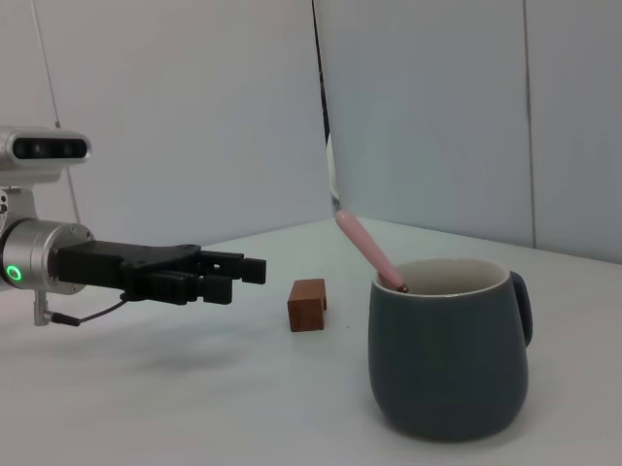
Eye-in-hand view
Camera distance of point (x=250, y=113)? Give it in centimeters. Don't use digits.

ninety-two centimetres

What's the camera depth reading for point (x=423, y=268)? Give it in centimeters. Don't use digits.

thirty-eight centimetres

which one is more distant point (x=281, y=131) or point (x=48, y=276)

point (x=281, y=131)

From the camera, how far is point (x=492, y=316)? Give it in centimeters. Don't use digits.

thirty-two centimetres

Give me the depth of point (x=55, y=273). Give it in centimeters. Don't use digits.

forty-five centimetres

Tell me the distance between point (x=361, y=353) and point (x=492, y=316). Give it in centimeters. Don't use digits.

sixteen centimetres

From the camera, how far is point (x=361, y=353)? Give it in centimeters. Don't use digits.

forty-six centimetres

